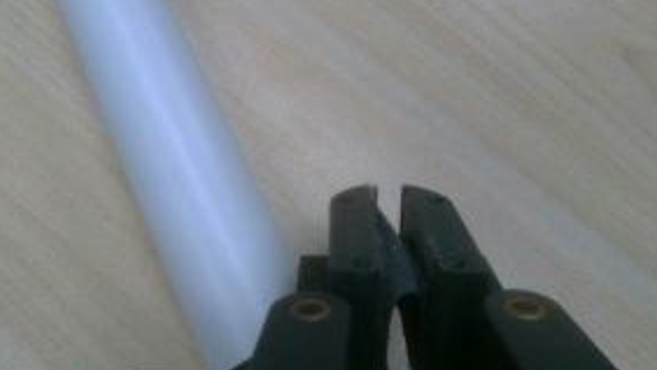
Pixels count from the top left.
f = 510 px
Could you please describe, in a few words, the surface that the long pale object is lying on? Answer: A light wood-look surface
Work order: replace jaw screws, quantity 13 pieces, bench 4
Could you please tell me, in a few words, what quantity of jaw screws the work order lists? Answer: 13 pieces
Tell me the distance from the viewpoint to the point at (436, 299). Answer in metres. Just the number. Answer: 0.074
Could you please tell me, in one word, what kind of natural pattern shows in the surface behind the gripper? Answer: Grain
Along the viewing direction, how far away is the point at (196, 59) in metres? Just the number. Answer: 0.139
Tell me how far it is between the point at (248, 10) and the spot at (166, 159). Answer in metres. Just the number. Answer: 0.054
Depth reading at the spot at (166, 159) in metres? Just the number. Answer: 0.117
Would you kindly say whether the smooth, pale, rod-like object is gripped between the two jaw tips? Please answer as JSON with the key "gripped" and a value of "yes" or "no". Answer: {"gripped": "no"}
